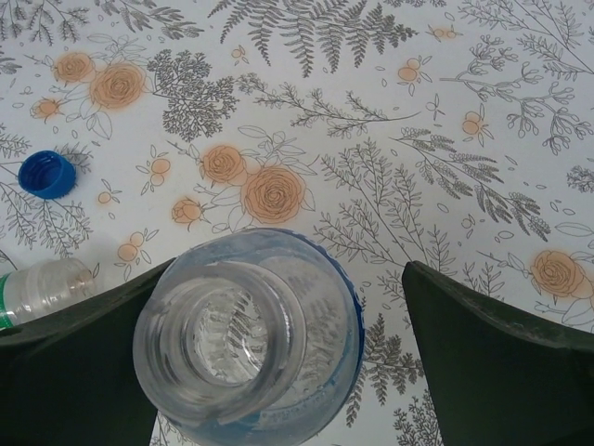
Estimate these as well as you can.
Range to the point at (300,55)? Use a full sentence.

The depth at the point at (300,55) is 26.7 centimetres.

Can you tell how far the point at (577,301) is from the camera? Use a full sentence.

From the viewpoint of this photo, the point at (577,301) is 20.6 centimetres away.

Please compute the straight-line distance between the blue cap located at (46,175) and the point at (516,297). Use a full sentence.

Between the blue cap located at (46,175) and the point at (516,297), the distance is 30.6 centimetres.

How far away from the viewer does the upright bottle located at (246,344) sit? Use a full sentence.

The camera's distance to the upright bottle located at (246,344) comes out to 9.2 centimetres.

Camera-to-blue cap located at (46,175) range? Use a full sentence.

The z-distance from the camera to the blue cap located at (46,175) is 24.3 centimetres.

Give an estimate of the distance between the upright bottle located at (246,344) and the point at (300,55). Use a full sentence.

The estimated distance from the point at (300,55) to the upright bottle located at (246,344) is 23.3 centimetres.

